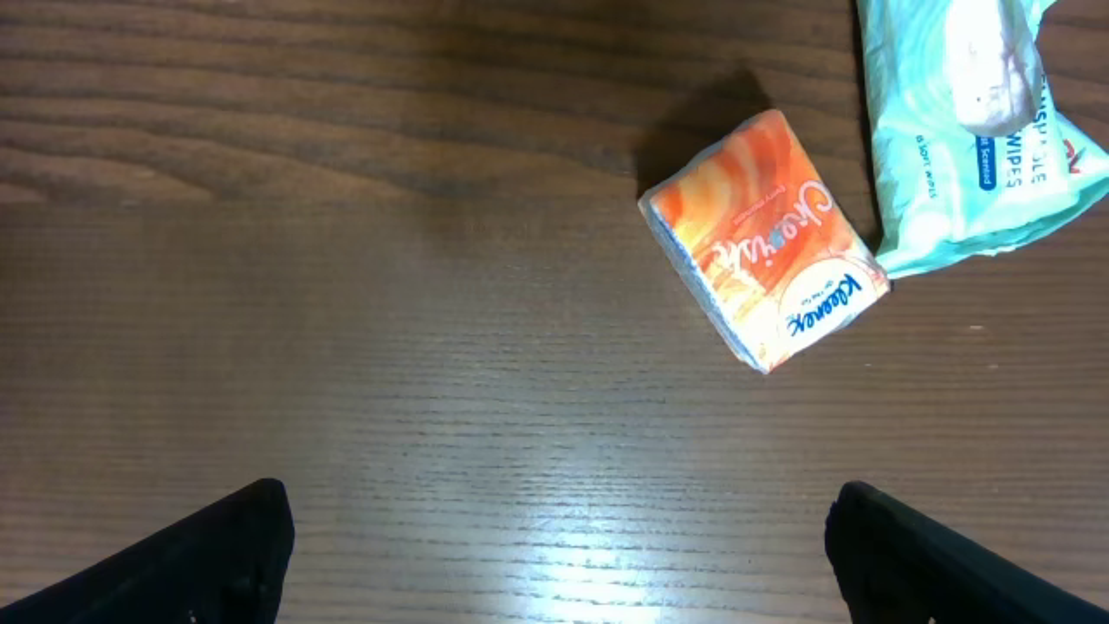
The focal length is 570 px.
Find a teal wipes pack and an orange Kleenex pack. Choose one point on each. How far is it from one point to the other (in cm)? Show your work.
Teal wipes pack: pixel (979, 193), depth ~ 18.0 cm
Orange Kleenex pack: pixel (784, 276), depth ~ 18.2 cm
Gap across the image ~ 6.9 cm
Depth gap = 18.2 - 18.0 = 0.2 cm
Straight-line distance = sqrt(gap across the image**2 + depth gap**2) = sqrt(6.9**2 + 0.2**2) = 6.9 cm
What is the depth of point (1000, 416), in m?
0.223
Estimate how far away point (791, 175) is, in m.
0.178
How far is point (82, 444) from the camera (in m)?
0.216
